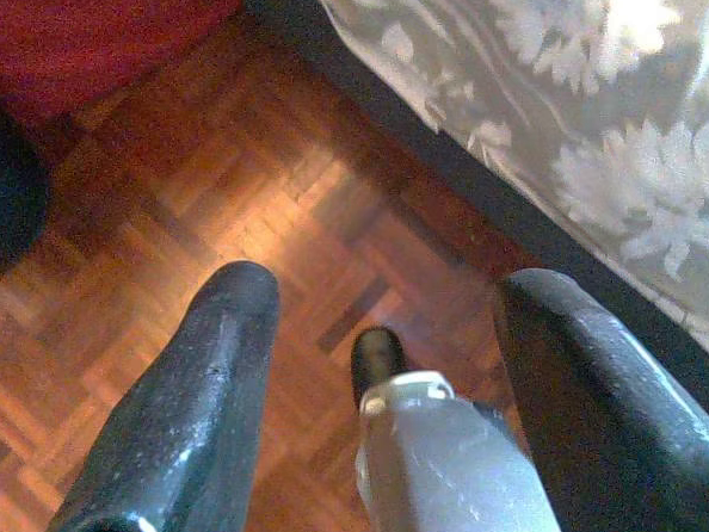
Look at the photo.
lens-to-reddish parquet floor located at (209, 192) distance ... 65.3 cm
range to the surface at (55, 265) ... 64.3 cm
more remote of the surface at (552, 50) and the surface at (308, 131) ... the surface at (308, 131)
